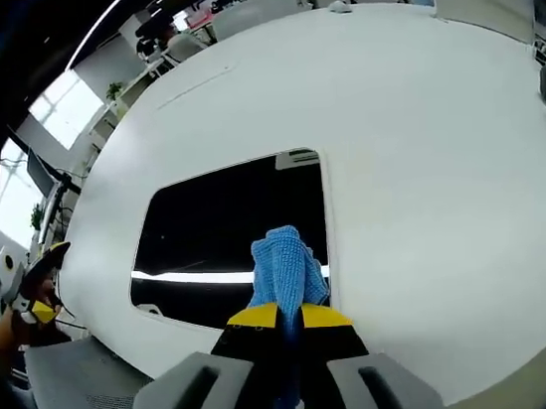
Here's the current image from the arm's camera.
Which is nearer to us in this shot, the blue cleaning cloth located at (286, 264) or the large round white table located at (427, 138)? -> blue cleaning cloth
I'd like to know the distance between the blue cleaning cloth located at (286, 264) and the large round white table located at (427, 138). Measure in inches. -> 6.8
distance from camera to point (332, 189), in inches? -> 6.4
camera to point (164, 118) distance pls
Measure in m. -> 0.431
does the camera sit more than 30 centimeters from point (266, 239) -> No
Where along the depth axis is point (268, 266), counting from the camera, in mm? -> 117
